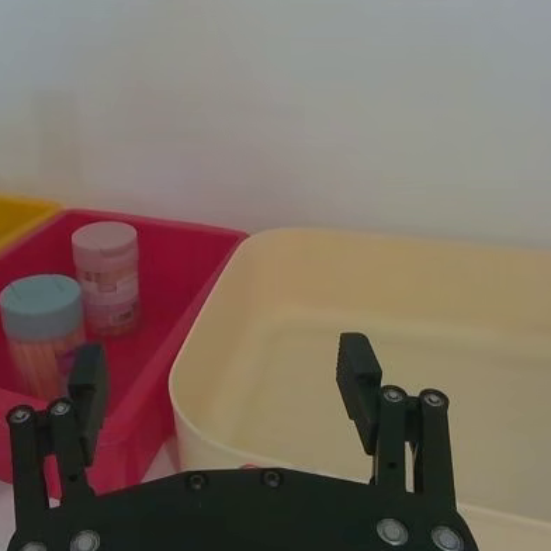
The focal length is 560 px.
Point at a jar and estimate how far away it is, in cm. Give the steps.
Position in the image: (106, 245)
Opposite edges: (103, 222), (111, 335)
Span in the image = √((111 - 103)² + (335 - 222)²) = 113 px
Physical span ≈ 8.7 cm
Depth = focal length · physical span / span in the image = 560 · 8.7 / 113 = 43.1 cm
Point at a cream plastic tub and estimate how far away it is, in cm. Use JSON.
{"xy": [533, 339], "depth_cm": 41.0}
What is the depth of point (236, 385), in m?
0.383
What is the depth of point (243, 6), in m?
0.445
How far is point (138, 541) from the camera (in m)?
0.104
